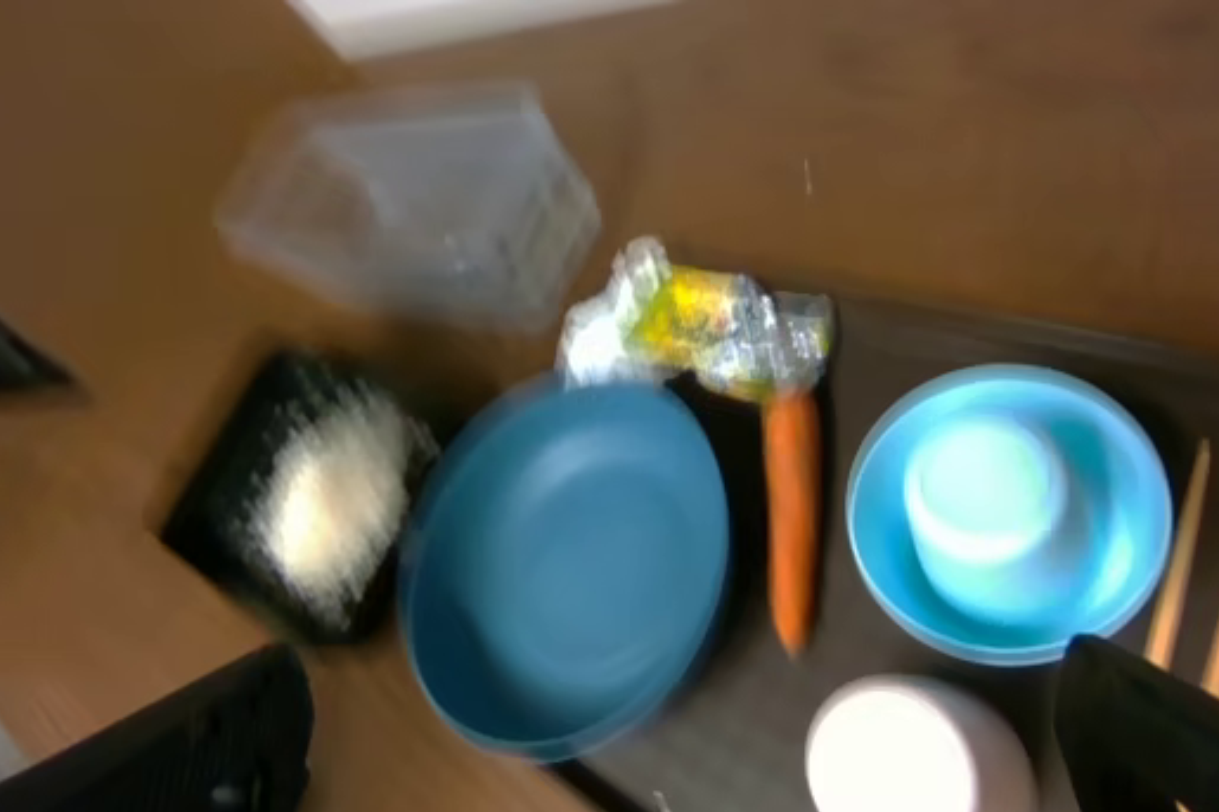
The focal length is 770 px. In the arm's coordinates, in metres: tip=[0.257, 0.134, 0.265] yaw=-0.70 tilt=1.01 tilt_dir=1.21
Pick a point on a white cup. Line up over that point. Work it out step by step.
White cup: at (917, 765)
Where the gripper would land: (945, 785)
Error right in the picture ~ -0.008 m
Error up in the picture ~ 0.006 m
Picture right, in the arm's axes = (cos(yaw), sin(yaw)) = (cos(-0.70), sin(-0.70)) = (0.765, -0.644)
Picture up, in the arm's axes = (-sin(yaw), cos(yaw)) = (0.644, 0.765)
Move = error right * picture right + error up * picture up = -0.008 * (0.765, -0.644) + 0.006 * (0.644, 0.765) = (-0.002, 0.010) m
Goal = tip + move = (0.257, 0.134) + (-0.002, 0.010) = (0.255, 0.144) m
Length of the move = sqrt((-0.002)**2 + 0.010**2) = 0.010 m
Lined up to begin with (within 0.02 m)? 0.010 < 0.02, so yes
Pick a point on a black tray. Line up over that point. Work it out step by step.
Black tray: at (701, 784)
Where the gripper would land: (945, 785)
Error right in the picture ~ -0.125 m
Error up in the picture ~ 0.007 m
Picture right, in the arm's axes = (cos(yaw), sin(yaw)) = (cos(-0.70), sin(-0.70)) = (0.765, -0.644)
Picture up, in the arm's axes = (-sin(yaw), cos(yaw)) = (0.644, 0.765)
Move = error right * picture right + error up * picture up = -0.125 * (0.765, -0.644) + 0.007 * (0.644, 0.765) = (-0.091, 0.086) m
Goal = tip + move = (0.257, 0.134) + (-0.091, 0.086) = (0.166, 0.220) m
Length of the move = sqrt((-0.091)**2 + 0.086**2) = 0.125 m
Lined up to begin with (within 0.02 m)? 0.125 >= 0.02, so no
